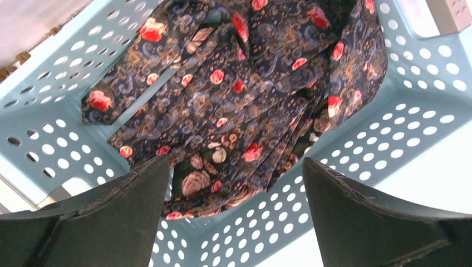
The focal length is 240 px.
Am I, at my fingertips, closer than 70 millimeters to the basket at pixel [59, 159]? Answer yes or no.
No.
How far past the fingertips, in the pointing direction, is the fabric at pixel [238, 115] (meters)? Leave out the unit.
0.069
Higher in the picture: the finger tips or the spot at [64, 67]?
The spot at [64, 67].
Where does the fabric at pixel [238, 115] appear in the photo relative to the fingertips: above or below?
Above.
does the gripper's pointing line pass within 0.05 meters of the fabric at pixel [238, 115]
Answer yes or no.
Yes.
